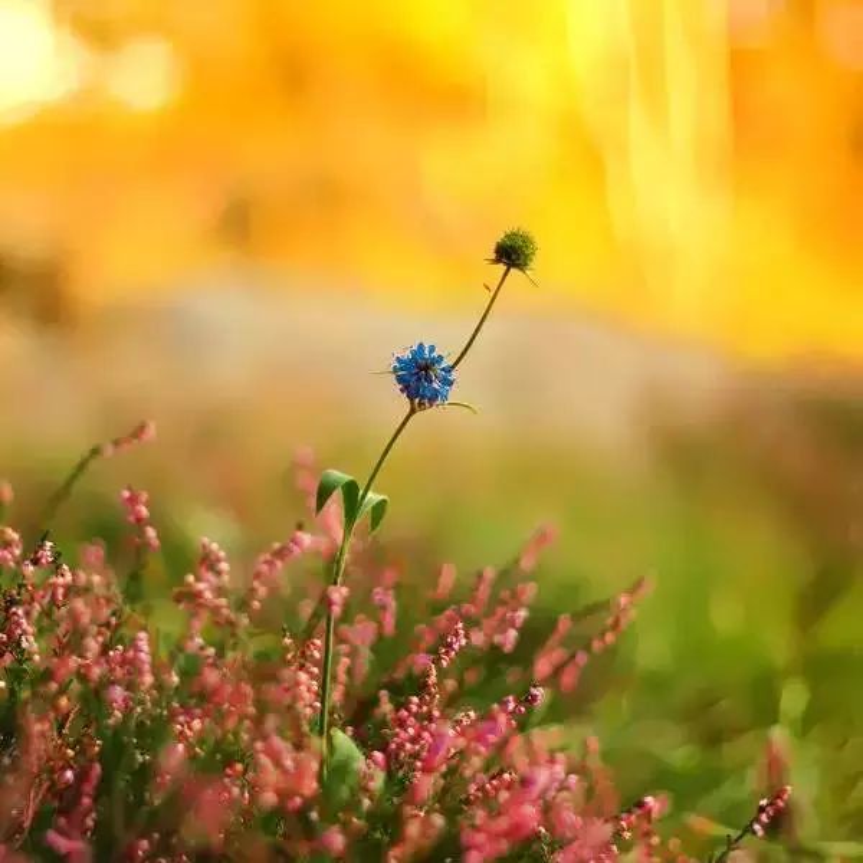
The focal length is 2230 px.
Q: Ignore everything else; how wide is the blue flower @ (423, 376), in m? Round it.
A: 0.02 m
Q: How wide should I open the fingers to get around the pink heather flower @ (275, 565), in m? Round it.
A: 0.01 m
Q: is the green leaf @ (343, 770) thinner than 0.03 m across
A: yes
